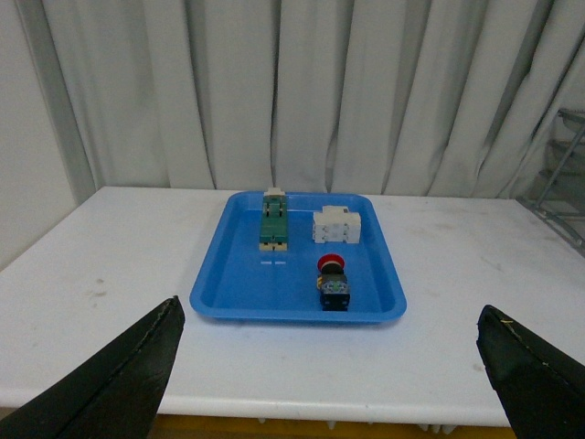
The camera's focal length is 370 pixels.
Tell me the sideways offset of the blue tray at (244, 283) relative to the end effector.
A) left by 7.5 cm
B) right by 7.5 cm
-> A
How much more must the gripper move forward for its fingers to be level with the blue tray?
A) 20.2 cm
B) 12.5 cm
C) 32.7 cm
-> C
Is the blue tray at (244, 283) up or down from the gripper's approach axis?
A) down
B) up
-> A
